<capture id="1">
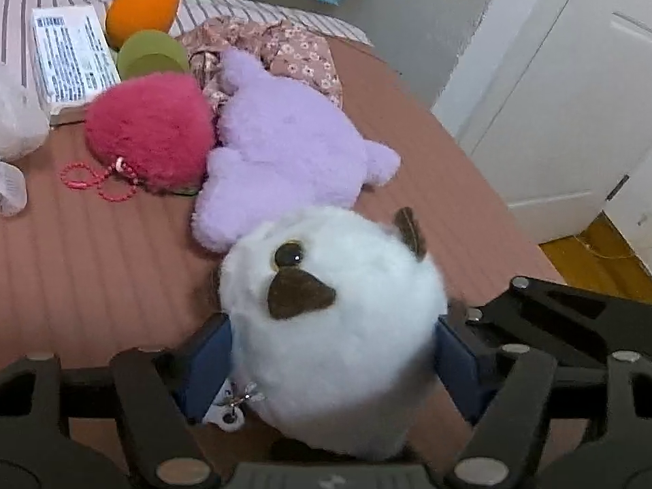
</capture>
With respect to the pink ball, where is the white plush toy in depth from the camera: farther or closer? Closer.
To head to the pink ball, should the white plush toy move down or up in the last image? Up.
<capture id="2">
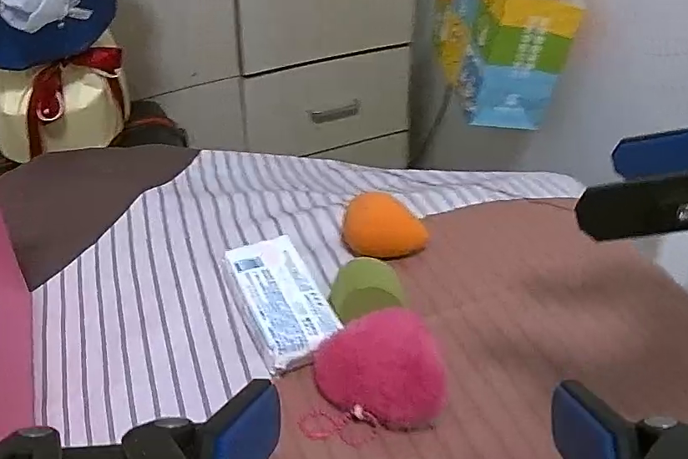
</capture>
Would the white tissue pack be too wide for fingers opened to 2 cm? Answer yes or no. Yes.
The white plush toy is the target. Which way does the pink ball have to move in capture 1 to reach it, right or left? Right.
